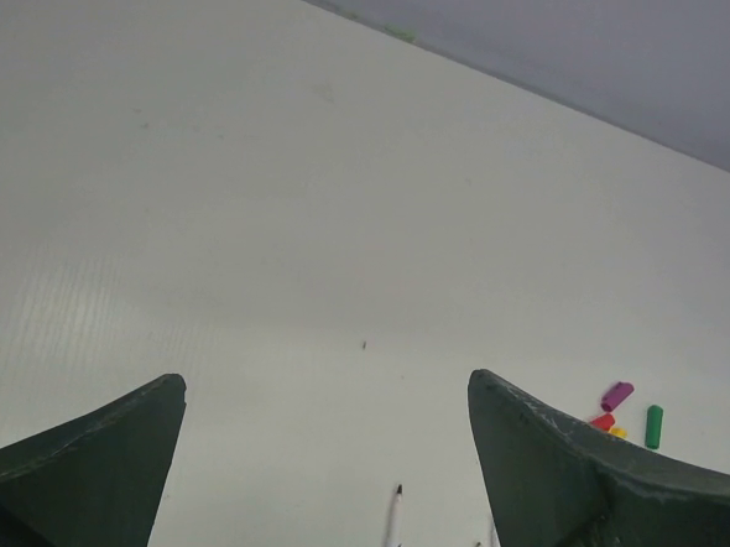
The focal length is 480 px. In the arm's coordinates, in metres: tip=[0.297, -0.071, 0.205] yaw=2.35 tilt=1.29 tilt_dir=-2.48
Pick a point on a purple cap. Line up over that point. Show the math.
Purple cap: at (621, 390)
Going straight down, the gripper lands at: (225, 455)
Offset right in the picture ≈ 0.364 m
Offset up in the picture ≈ 0.073 m
Picture right, in the arm's axes = (cos(yaw), sin(yaw)) = (cos(2.35), sin(2.35)) = (-0.703, 0.711)
Picture up, in the arm's axes = (-sin(yaw), cos(yaw)) = (-0.711, -0.703)
Move = offset right · picture right + offset up · picture up = 0.364 · (-0.703, 0.711) + 0.073 · (-0.711, -0.703) = (-0.308, 0.207) m
Goal = tip + move = (0.297, -0.071) + (-0.308, 0.207) = (-0.011, 0.136) m
Distance to move = √((-0.308)² + 0.207²) = 0.371 m
Lined up before the move (within 0.02 m)? 0.371 ≥ 0.02, so no
